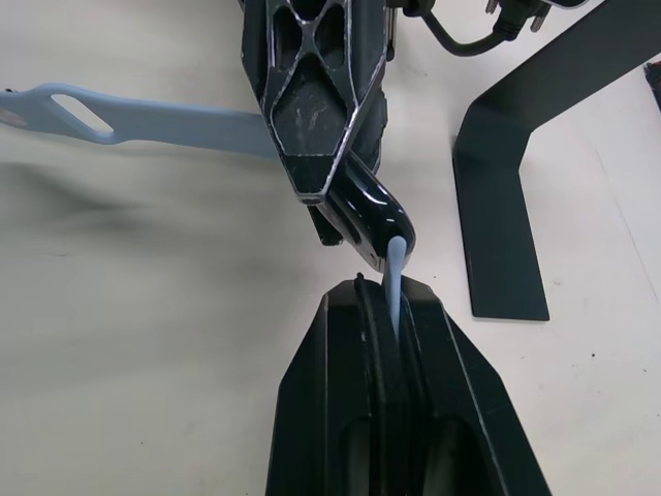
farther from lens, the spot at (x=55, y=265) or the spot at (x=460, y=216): the spot at (x=460, y=216)
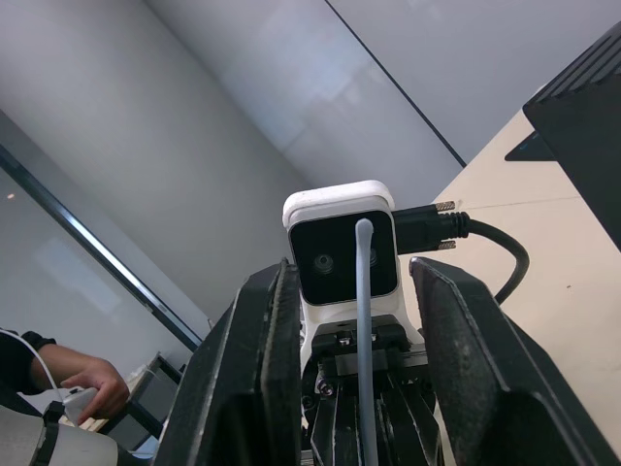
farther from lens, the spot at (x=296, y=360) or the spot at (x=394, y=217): the spot at (x=394, y=217)
